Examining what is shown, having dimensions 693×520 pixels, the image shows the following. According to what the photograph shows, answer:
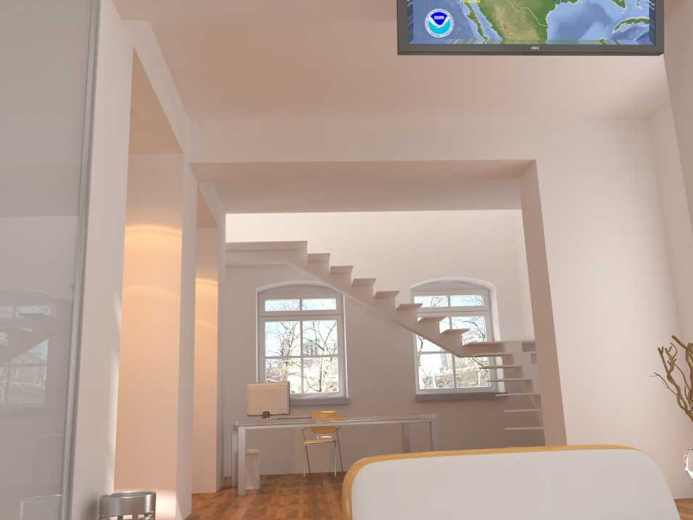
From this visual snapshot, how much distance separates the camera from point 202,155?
5.70m

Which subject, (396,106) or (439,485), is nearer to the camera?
(439,485)

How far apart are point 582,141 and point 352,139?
2.14 meters

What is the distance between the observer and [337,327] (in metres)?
9.71

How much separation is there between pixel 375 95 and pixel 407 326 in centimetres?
410

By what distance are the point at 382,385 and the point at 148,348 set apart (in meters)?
4.77

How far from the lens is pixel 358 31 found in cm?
452

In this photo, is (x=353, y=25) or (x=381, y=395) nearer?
(x=353, y=25)

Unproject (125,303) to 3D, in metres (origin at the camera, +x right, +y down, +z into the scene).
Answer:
(-1.78, 0.35, 5.15)

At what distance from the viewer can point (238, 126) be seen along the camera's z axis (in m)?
5.79

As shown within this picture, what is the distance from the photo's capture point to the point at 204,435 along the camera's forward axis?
279 inches

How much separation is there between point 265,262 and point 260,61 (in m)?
4.46

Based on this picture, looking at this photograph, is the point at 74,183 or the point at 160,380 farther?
the point at 160,380

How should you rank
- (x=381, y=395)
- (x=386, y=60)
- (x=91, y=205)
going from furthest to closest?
1. (x=381, y=395)
2. (x=386, y=60)
3. (x=91, y=205)

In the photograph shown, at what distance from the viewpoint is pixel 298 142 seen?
579 cm

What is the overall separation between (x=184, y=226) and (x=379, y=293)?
143 inches

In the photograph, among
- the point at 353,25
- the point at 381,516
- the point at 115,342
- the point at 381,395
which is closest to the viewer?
the point at 381,516

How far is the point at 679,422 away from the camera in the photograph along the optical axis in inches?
213

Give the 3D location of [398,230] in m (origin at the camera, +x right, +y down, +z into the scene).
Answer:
(0.79, -0.45, 9.79)

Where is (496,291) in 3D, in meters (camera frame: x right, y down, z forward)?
(2.26, 0.48, 9.66)

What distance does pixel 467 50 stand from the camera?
326cm

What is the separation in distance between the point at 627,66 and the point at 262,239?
5.84 meters

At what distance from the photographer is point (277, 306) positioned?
11.5 meters
